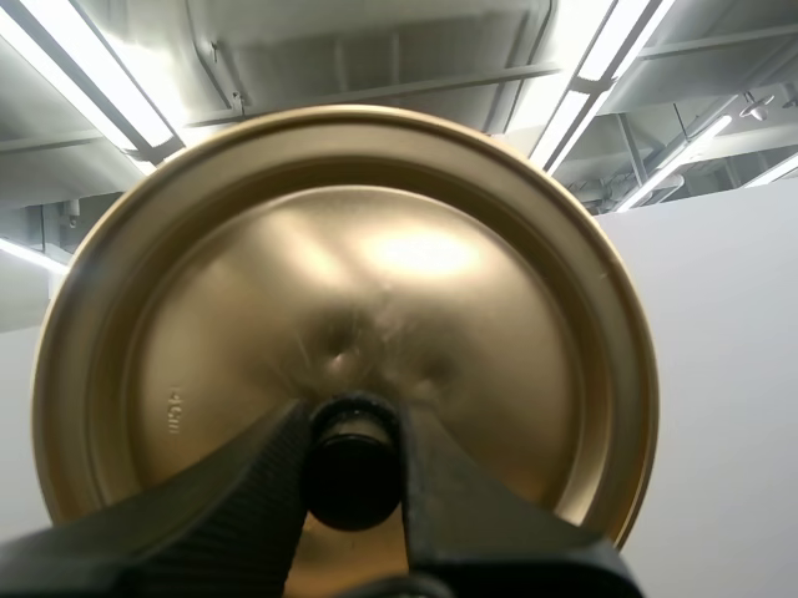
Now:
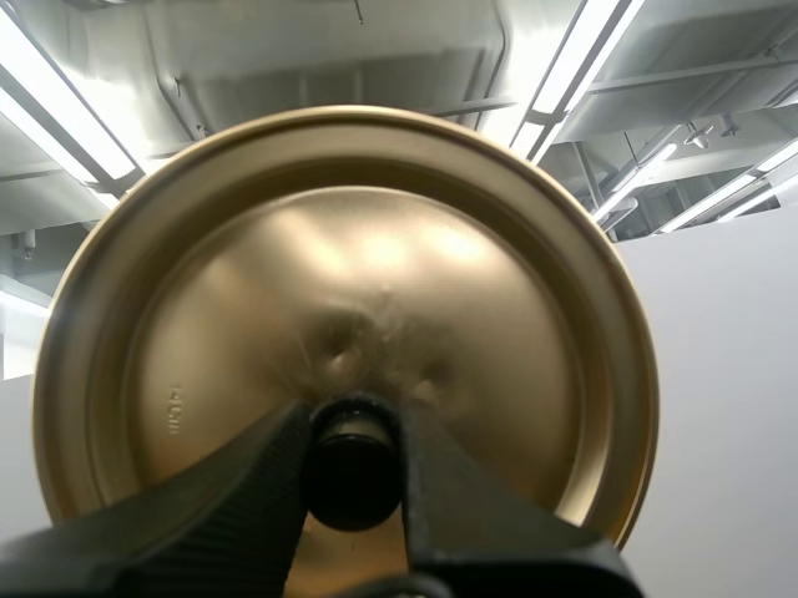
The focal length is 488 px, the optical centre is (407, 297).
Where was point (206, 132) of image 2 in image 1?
[242, 101]
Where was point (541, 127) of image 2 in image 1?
[586, 96]
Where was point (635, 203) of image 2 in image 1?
[681, 181]
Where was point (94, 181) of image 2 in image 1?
[133, 149]
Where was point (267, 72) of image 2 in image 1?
[303, 37]
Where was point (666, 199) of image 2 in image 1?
[714, 178]
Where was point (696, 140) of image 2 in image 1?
[754, 111]
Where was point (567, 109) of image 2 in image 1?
[616, 76]
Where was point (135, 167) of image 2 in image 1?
[173, 135]
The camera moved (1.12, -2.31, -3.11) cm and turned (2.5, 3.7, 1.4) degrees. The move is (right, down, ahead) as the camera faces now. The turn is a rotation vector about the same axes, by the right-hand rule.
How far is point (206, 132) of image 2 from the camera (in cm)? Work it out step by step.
Same point in image 1: (242, 101)
Lens distortion: small
Without the rotation = (242, 101) rotated by (-2.5, -3.7, -1.4) degrees = (205, 125)
Parallax in y = 125 − 132 = -7 px, too small to triangulate
Depth by eye ≈ 215.1 cm
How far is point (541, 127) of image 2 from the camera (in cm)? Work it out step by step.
Same point in image 1: (586, 96)
Lens distortion: small
Without the rotation = (586, 96) rotated by (-2.5, -3.7, -1.4) degrees = (544, 121)
Parallax in y = 121 − 127 = -6 px, too small to triangulate
Depth by eye ≈ 244.3 cm
